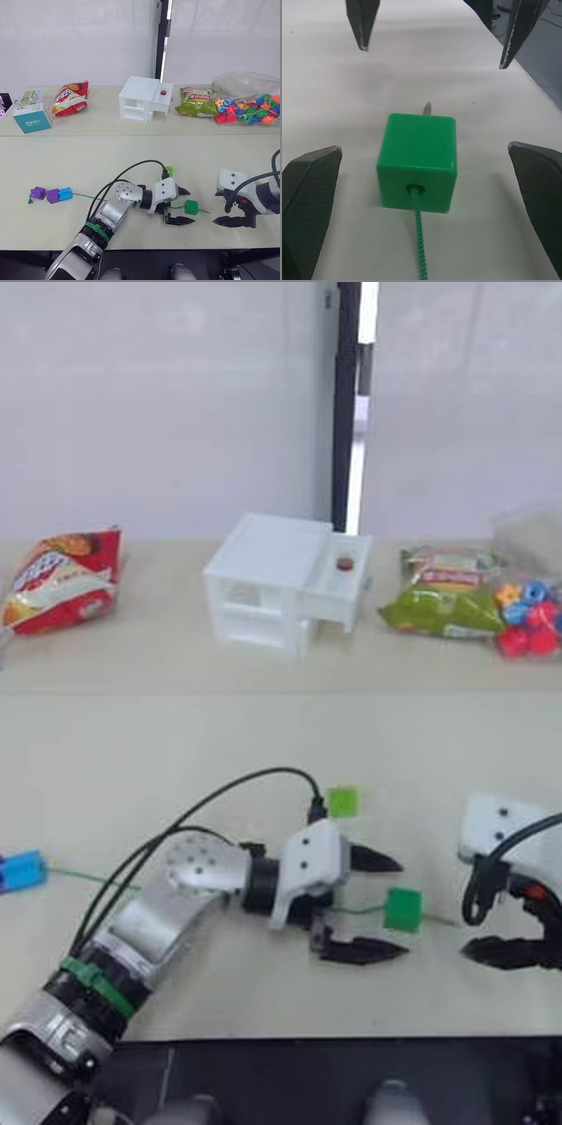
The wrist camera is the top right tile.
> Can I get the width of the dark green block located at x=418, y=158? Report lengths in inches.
1.1 in
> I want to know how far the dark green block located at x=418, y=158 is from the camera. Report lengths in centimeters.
8.7 cm
